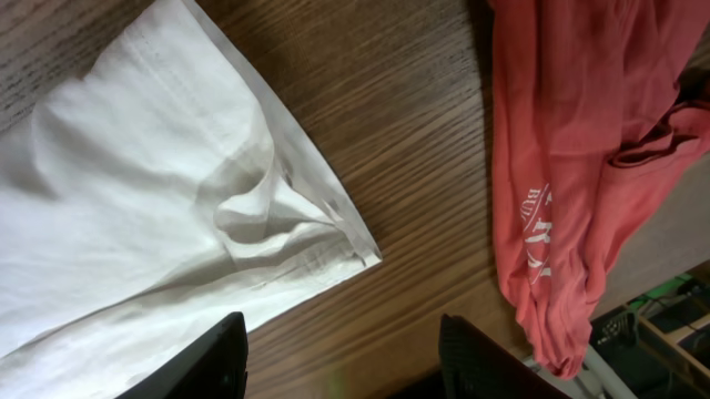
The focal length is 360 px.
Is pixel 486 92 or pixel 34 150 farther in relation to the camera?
pixel 486 92

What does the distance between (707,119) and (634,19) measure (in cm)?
8.7

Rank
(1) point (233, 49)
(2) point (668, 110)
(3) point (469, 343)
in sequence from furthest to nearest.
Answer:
(2) point (668, 110) → (1) point (233, 49) → (3) point (469, 343)

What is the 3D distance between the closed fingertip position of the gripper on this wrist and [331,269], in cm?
10.2

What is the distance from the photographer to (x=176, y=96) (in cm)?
14.4

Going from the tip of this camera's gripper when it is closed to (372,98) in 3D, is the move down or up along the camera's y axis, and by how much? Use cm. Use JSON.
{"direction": "up", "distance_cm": 8.1}

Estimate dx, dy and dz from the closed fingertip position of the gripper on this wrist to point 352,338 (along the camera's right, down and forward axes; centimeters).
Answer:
(0.1, 6.9, 17.1)

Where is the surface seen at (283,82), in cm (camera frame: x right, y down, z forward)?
(-2.9, -5.0, 15.4)

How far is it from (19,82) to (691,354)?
7.965 feet

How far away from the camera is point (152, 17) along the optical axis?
12.7cm

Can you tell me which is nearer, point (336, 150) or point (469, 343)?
point (469, 343)

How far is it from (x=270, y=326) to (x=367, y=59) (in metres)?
0.177

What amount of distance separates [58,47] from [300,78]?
8.8 centimetres

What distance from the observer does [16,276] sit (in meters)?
0.175

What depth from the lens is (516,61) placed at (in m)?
0.157

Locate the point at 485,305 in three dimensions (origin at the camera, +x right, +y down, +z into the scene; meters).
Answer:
(0.106, 0.084, 0.283)

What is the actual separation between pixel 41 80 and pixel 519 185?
228mm

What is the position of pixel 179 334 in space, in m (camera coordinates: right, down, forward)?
(-0.104, 0.082, 0.217)

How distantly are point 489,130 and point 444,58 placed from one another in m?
0.050

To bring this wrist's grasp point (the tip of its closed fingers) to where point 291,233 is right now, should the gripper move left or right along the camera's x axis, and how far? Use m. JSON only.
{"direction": "left", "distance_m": 0.031}

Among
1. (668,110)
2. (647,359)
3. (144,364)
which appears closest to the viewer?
(668,110)

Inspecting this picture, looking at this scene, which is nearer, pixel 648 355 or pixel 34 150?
pixel 34 150

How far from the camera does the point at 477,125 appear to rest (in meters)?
0.189

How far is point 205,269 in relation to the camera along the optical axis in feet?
0.650

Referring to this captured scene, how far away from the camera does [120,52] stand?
0.130m

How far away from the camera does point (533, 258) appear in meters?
0.239

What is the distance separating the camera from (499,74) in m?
0.166
